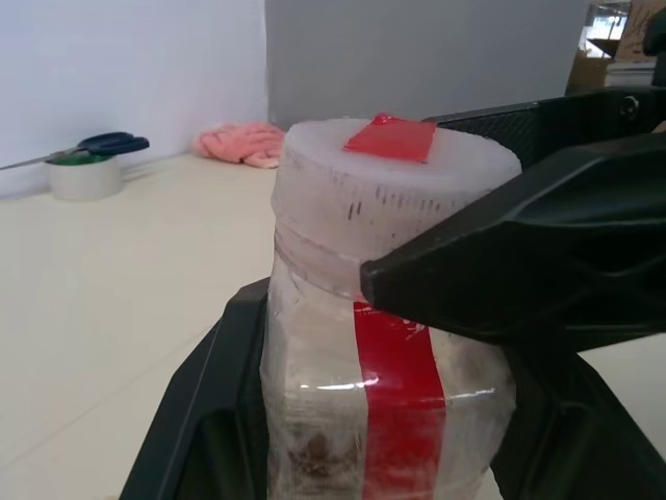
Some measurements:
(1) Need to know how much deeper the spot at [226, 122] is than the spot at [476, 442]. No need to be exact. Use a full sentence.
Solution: From the camera, the spot at [226, 122] is more distant than the spot at [476, 442] by 70cm.
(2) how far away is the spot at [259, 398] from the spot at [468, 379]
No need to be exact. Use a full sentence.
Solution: The direct distance between the spot at [468, 379] and the spot at [259, 398] works out to 3cm.
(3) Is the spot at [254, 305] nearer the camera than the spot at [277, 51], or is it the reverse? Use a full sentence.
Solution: Between the spot at [254, 305] and the spot at [277, 51], the lens is nearest to the spot at [254, 305].
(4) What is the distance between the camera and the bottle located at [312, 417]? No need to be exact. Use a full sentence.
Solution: The distance from the camera to the bottle located at [312, 417] comes out to 6cm.
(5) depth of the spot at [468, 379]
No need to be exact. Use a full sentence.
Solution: The z-distance from the camera to the spot at [468, 379] is 6cm.
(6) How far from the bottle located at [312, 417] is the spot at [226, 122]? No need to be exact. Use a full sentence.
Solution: Taking depth into account, the spot at [226, 122] and the bottle located at [312, 417] are 78cm apart.
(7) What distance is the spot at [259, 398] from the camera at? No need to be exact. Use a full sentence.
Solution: Looking through the camera, the spot at [259, 398] is about 6cm away.
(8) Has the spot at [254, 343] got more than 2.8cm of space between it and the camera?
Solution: Yes
